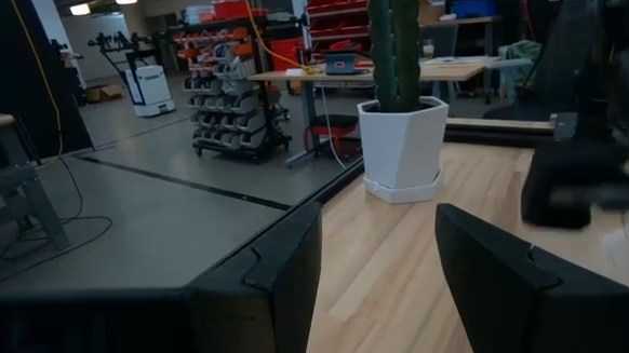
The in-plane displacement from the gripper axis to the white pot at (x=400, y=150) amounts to 62 mm right and 99 mm down.
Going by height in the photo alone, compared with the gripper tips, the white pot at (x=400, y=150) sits higher.
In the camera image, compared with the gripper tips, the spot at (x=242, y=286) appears lower.
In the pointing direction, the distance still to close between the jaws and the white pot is 378 mm.
